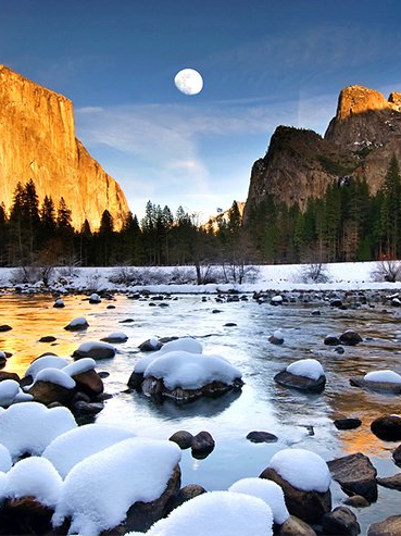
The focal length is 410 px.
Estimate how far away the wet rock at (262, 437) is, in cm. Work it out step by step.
Edge pixels: (245, 437), (278, 437)
Real size ≈ 37.8 cm
Size in the image = 278 − 245 = 33 px
Depth = focal length × real size ÷ size in the image = 410 × 37.8 ÷ 33 = 469.6 cm
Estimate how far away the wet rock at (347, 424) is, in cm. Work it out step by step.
Edge pixels: (333, 425), (361, 422)
Real size ≈ 35.1 cm
Size in the image = √((361 − 333)² + (425 − 422)²) = 28 px
Depth = focal length × real size ÷ size in the image = 410 × 35.1 ÷ 28 = 514.0 cm
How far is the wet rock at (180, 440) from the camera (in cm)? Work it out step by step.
Edge pixels: (172, 433), (191, 447)
Real size ≈ 25.4 cm
Size in the image = √((191 − 172)² + (447 − 433)²) = 24 px
Depth = focal length × real size ÷ size in the image = 410 × 25.4 ÷ 24 = 433.9 cm
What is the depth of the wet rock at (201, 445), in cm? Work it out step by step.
Edge pixels: (203, 430), (203, 459)
Real size ≈ 31.7 cm
Size in the image = 459 − 430 = 29 px
Depth = focal length × real size ÷ size in the image = 410 × 31.7 ÷ 29 = 448.2 cm
